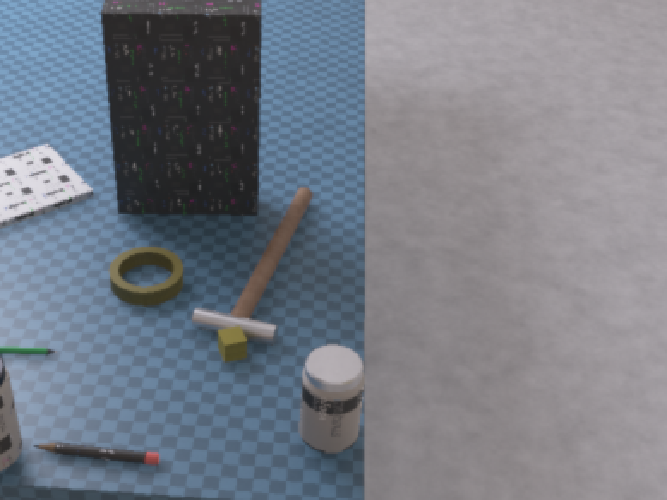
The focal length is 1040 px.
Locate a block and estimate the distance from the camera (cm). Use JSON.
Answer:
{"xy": [232, 345], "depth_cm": 129.8}

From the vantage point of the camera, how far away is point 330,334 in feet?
4.482

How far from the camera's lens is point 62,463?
116.5 centimetres

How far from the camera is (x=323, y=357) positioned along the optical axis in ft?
3.818

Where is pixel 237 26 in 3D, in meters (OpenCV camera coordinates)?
(-0.127, -0.295, 1.378)

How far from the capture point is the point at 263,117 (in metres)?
1.797

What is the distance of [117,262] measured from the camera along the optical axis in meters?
1.420

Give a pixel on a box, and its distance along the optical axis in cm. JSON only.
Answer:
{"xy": [184, 103], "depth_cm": 144.3}

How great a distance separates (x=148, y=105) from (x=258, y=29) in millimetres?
190

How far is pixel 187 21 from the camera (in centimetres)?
136.8

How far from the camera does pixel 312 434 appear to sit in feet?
3.888

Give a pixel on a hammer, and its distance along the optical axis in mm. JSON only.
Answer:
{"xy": [258, 281], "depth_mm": 1405}

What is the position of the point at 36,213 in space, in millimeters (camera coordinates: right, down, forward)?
(-442, -55, 1531)

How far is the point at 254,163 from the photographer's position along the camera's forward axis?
1.510m
